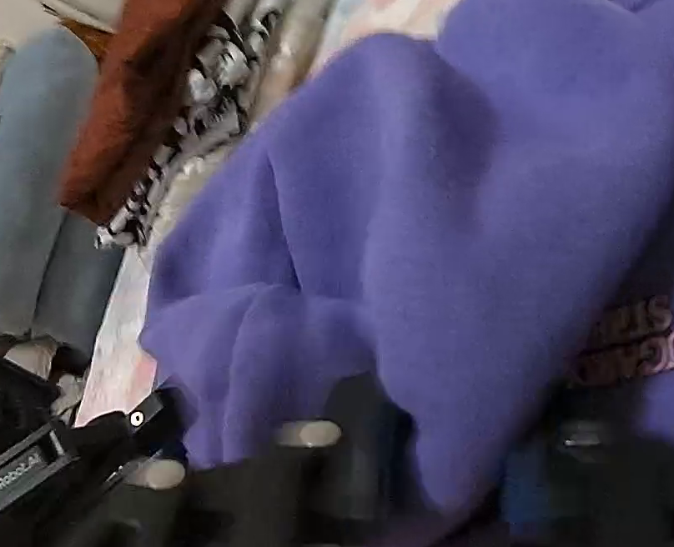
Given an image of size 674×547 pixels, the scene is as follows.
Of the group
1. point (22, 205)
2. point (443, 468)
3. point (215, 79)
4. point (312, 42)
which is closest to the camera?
point (443, 468)

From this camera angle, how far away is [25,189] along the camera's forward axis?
0.804 m

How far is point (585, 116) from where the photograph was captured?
11.4 centimetres

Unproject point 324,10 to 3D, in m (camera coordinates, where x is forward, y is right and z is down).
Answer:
(0.509, -0.024, -0.285)

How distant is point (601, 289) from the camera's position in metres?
0.099

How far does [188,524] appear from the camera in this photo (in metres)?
0.069

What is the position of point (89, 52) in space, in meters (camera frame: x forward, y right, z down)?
(0.956, -0.568, -0.447)

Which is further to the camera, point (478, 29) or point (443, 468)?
point (478, 29)

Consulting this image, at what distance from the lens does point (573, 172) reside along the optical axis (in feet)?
0.352

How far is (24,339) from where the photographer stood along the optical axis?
2.921ft

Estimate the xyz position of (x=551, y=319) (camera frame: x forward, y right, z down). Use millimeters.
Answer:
(98, 43, 10)

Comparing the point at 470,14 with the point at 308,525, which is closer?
the point at 308,525

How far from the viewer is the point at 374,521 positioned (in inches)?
2.78

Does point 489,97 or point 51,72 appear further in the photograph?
point 51,72

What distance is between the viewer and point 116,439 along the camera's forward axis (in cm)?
18.0

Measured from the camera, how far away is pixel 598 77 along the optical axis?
11.6 cm

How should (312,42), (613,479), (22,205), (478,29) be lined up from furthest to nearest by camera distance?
(22,205) > (312,42) > (478,29) > (613,479)

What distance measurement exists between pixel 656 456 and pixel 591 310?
1.58 inches

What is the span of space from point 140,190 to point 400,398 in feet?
1.516

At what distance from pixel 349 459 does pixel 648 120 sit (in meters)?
0.101

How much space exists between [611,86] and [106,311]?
0.915 metres

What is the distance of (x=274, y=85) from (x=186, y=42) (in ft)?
0.306

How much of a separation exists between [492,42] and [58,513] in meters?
0.258
